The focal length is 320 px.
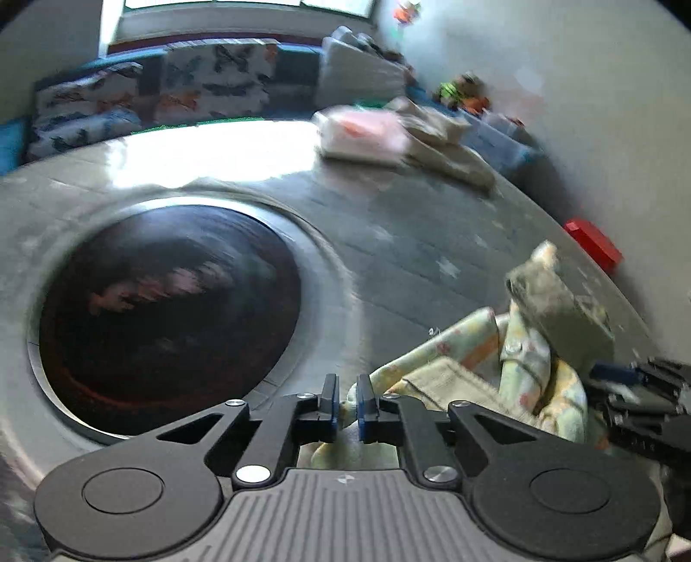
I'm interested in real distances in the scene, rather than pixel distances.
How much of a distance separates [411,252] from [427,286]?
0.144 ft

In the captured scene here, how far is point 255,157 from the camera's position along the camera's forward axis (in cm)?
36.8

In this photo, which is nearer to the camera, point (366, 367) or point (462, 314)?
point (366, 367)

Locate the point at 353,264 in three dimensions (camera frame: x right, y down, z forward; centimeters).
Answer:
(0.5, -3.3, 26.9)

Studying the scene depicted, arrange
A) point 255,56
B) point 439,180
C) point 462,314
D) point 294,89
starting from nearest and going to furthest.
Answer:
1. point 462,314
2. point 439,180
3. point 255,56
4. point 294,89

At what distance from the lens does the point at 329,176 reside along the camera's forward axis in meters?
0.37

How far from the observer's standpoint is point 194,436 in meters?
0.08

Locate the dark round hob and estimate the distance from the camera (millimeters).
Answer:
(169, 311), 199 millimeters

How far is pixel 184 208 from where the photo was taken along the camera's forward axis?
27.5 centimetres

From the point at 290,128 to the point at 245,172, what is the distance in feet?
0.59

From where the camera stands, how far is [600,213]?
1.16 m

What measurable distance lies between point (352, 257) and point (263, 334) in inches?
4.28

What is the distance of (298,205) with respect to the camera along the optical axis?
0.31 metres

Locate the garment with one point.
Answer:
(518, 368)

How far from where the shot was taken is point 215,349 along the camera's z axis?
7.51 inches

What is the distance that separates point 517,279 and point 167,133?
495 millimetres

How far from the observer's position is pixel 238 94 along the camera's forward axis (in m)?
1.31

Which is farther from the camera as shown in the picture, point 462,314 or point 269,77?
point 269,77

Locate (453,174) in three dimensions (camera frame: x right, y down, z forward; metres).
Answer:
(0.168, -0.204, 0.463)
